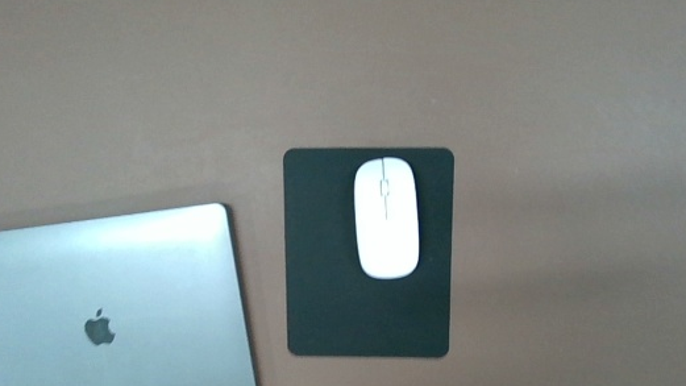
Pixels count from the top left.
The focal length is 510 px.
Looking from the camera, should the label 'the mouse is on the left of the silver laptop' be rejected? yes
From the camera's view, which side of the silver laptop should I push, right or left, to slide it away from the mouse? right
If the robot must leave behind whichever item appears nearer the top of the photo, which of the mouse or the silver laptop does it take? the silver laptop
